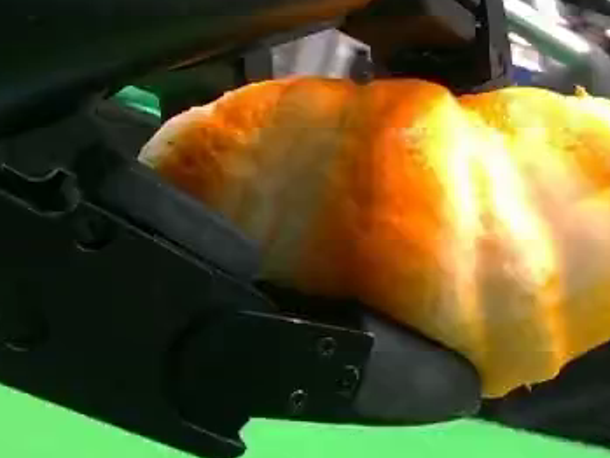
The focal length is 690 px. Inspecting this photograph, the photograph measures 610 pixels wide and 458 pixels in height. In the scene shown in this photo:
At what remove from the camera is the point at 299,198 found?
0.115 metres

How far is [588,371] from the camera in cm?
85.9

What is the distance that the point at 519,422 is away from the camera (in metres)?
0.888

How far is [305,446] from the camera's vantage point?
43.7 cm

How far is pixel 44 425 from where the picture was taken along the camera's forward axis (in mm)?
400
